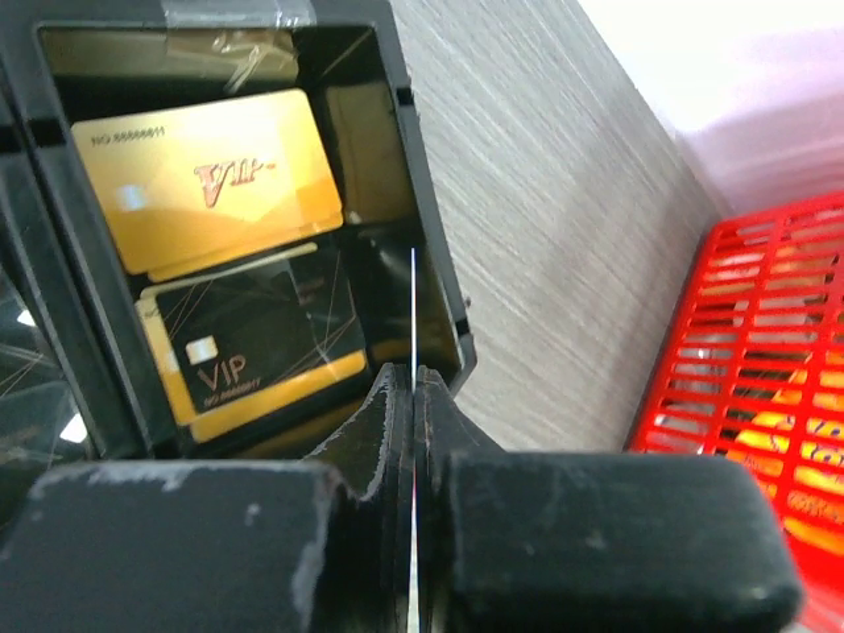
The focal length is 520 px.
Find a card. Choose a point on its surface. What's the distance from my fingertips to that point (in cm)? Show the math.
Where the fingertips would meet: pixel (411, 382), depth ≈ 14.9 cm
Card: pixel (206, 185), depth ≈ 19.9 cm
Ahead = object depth - fingertip depth = 19.9 - 14.9 = 5.0 cm
Right of the fingertips ≈ -8.0 cm
Down from the fingertips ≈ -7.0 cm
Distance = √(ahead² + right² + down²) = √(5.0² + (-8.0)² + (-7.0)²) = 11.7 cm
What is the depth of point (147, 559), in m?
0.031
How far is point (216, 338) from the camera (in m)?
0.219
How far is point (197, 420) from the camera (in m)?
0.215
